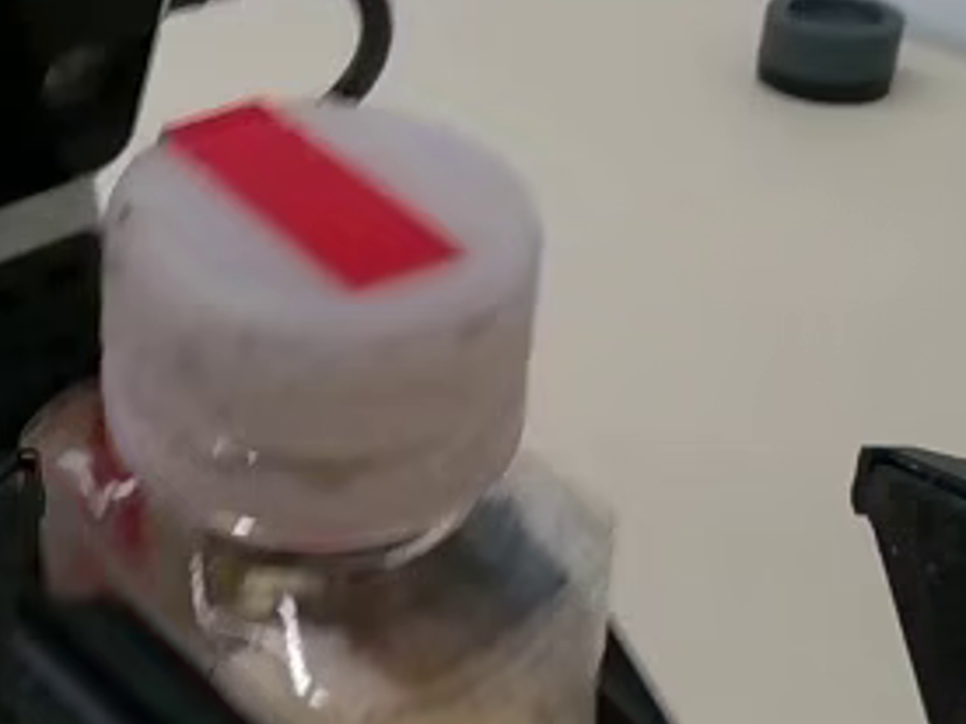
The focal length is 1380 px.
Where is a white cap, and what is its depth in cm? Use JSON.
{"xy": [309, 396], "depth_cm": 10.8}
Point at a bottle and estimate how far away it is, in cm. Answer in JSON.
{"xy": [295, 480], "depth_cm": 11.3}
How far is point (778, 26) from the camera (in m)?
0.641
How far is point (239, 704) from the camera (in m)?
0.125
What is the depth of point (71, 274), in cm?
19.6
